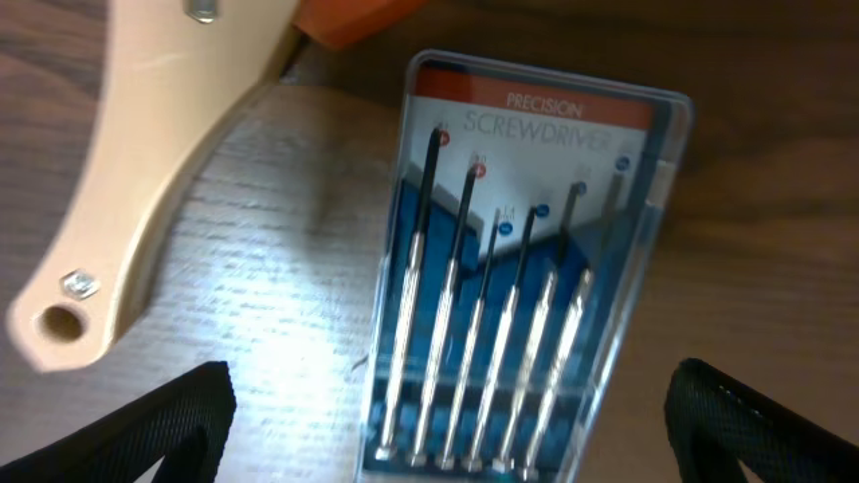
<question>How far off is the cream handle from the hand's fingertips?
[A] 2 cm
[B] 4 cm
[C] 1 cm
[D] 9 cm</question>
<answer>[D]</answer>
